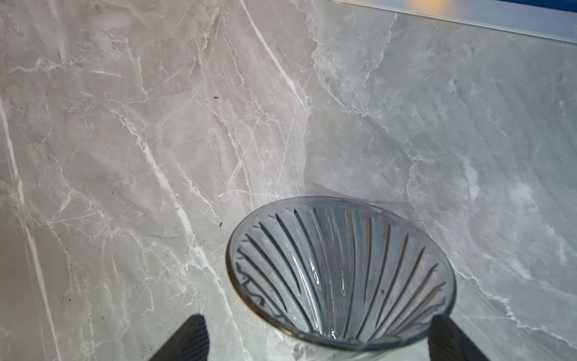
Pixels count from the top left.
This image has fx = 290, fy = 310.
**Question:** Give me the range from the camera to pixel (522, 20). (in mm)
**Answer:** Its depth is about 178 mm.

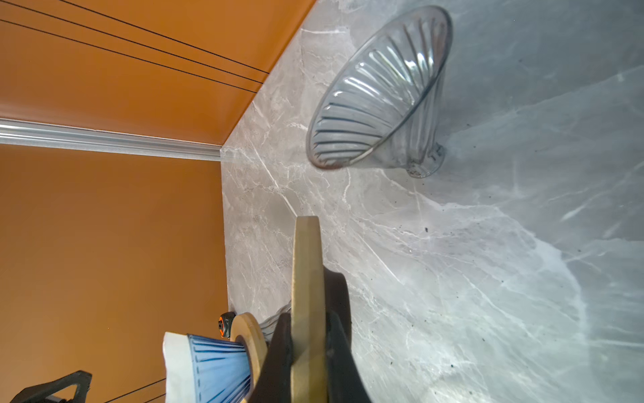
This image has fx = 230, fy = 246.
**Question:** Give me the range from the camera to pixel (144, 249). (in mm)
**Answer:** Its depth is about 642 mm.

